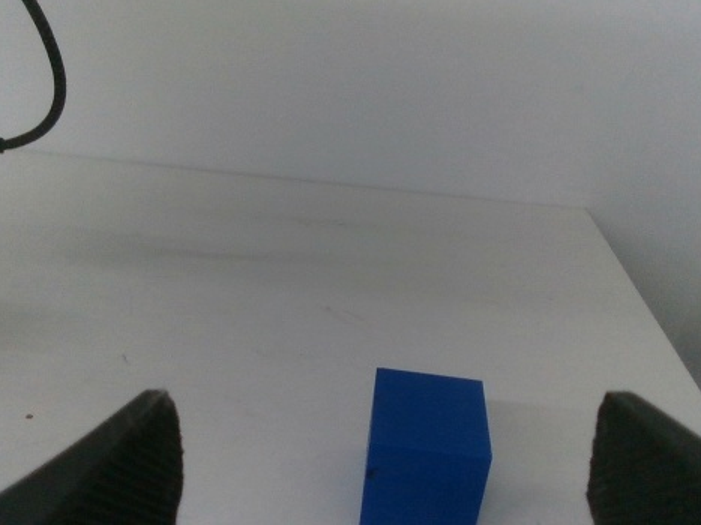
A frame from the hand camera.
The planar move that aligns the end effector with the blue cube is 2 cm to the right and 9 cm down.
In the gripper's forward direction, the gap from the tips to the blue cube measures 12 cm.
